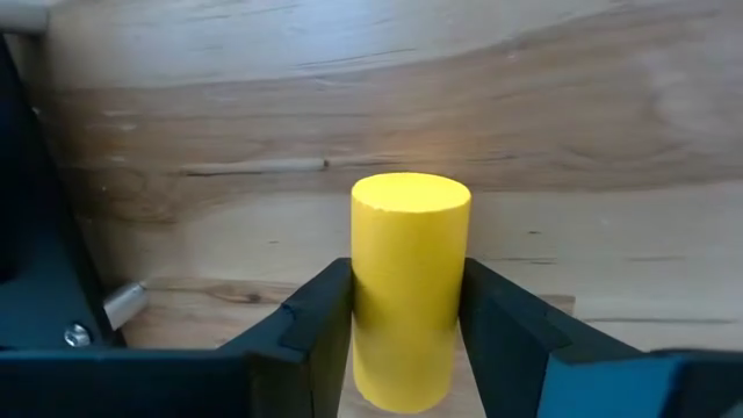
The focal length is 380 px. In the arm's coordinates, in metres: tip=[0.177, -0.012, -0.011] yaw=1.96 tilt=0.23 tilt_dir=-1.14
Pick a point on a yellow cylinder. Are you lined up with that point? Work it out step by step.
Yellow cylinder: at (409, 204)
Spot straight below the gripper: (408, 278)
Gap right in the image ≈ 0.002 m
Gap up in the image ≈ 0.027 m
Image right, in the arm's axes = (cos(yaw), sin(yaw)) = (cos(1.96), sin(1.96)) = (-0.379, 0.925)
Image up, in the arm's axes = (-sin(yaw), cos(yaw)) = (-0.925, -0.379)
Move = gap right × image right + gap up × image up = 0.002 × (-0.379, 0.925) + 0.027 × (-0.925, -0.379) = (-0.026, -0.008) m
Target = tip + move = (0.177, -0.012) + (-0.026, -0.008) = (0.151, -0.020) m
Length of the move = √((-0.026)² + (-0.008)²) = 0.027 m
Lined up (within 0.02 m)? 0.027 ≥ 0.02, so no
